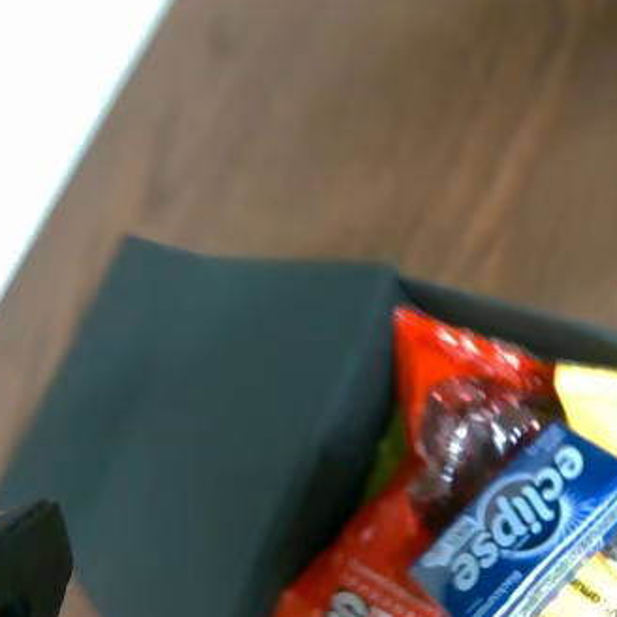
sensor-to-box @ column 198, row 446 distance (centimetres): 30
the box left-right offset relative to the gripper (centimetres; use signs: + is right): -7
